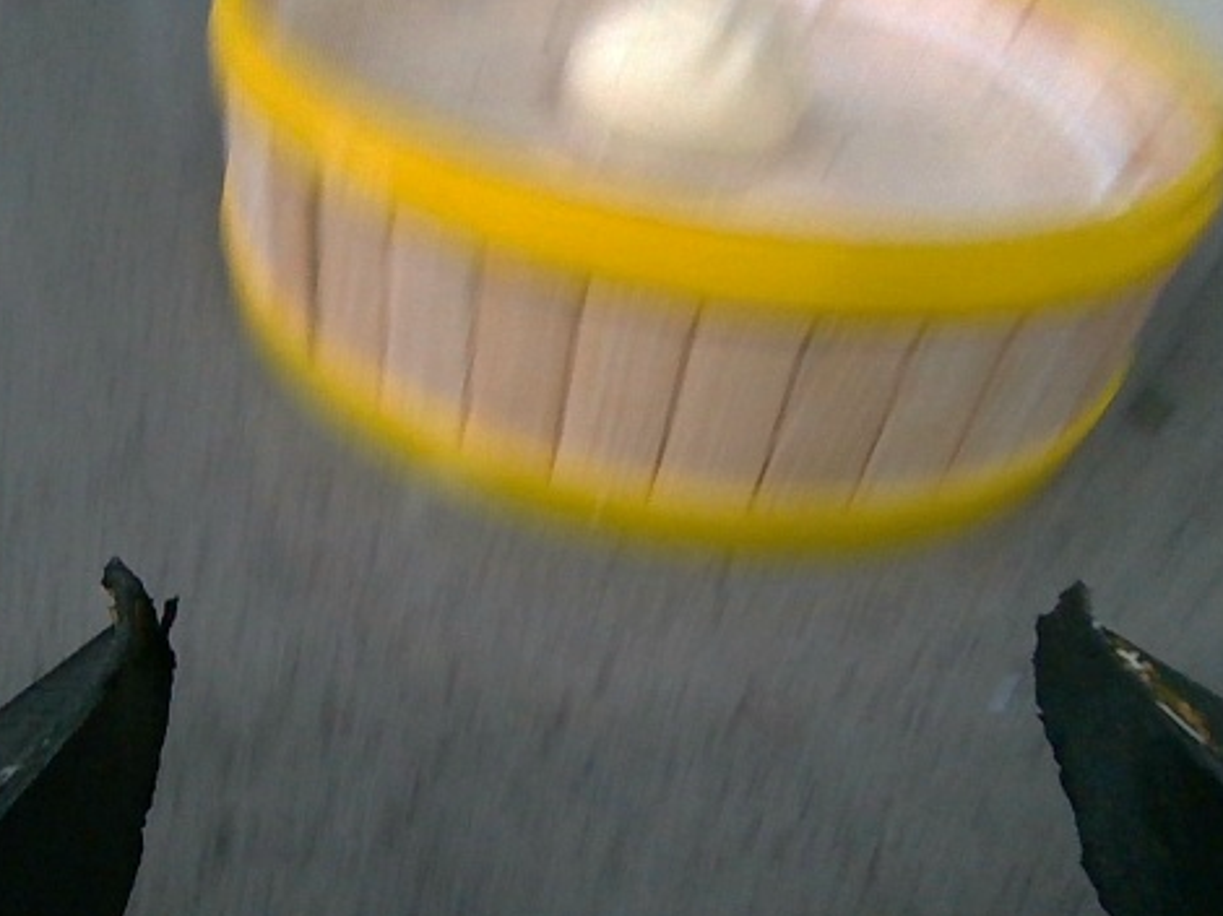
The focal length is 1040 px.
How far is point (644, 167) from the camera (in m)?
0.25
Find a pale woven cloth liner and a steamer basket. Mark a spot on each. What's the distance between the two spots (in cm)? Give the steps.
Pale woven cloth liner: at (966, 118), depth ≈ 28.3 cm
Steamer basket: at (852, 339), depth ≈ 15.5 cm
Difference in the image plane ≈ 10.4 cm
Depth difference = 28.3 - 15.5 = 12.8 cm
Total distance = √(difference in the image plane² + depth difference²) = √(10.4² + 12.8²) = 16.5 cm
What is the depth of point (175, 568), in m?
0.18
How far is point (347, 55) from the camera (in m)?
0.27
